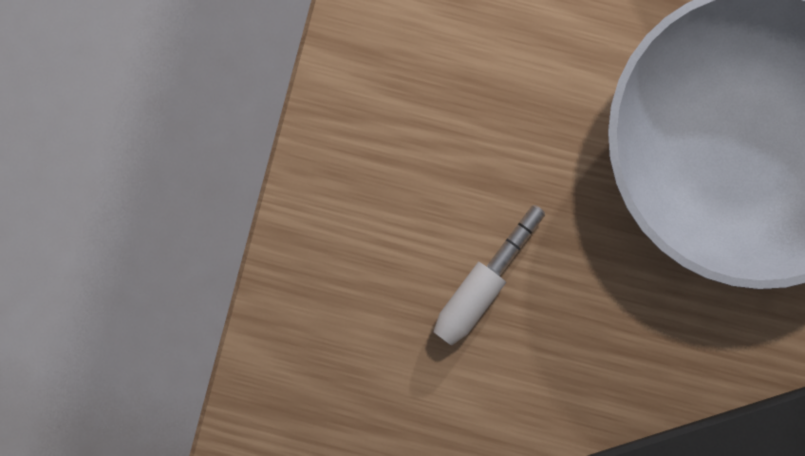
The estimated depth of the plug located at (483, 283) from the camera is 47.5 cm.
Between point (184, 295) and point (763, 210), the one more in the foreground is point (763, 210).
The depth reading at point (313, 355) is 48.7 cm.
